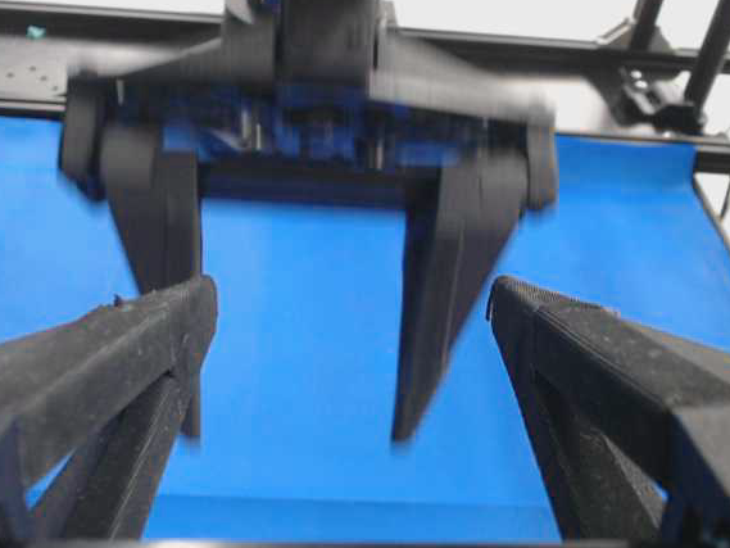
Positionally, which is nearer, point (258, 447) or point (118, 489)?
point (118, 489)

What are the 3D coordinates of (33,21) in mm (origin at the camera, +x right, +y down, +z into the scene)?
(-296, -226, 717)

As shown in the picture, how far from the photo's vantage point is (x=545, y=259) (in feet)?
1.795

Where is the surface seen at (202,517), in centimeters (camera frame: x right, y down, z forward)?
(-7.7, 11.5, 38.4)

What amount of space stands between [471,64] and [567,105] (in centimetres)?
9.8

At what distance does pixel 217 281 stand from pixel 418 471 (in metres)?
0.174

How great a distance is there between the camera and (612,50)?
752mm

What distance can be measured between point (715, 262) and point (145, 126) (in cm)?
46.1

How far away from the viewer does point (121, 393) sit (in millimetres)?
117

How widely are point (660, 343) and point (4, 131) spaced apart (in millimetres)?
568

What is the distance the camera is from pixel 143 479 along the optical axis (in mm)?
130

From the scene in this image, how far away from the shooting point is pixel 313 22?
19.2 centimetres

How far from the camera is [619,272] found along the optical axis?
0.545 metres

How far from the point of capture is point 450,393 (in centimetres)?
45.7

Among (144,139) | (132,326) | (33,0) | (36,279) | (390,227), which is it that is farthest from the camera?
(33,0)

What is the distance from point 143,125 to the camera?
0.207 m

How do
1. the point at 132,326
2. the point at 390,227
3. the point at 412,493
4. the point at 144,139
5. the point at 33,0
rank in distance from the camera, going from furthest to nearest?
the point at 33,0 > the point at 390,227 > the point at 412,493 > the point at 144,139 > the point at 132,326

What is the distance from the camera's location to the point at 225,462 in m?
0.408

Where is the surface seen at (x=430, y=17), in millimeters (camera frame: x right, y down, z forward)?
(63, -248, 788)

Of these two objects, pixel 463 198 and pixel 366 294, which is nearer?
pixel 463 198

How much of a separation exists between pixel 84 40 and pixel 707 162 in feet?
1.741

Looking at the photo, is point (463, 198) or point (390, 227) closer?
point (463, 198)

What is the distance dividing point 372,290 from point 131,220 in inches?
12.23
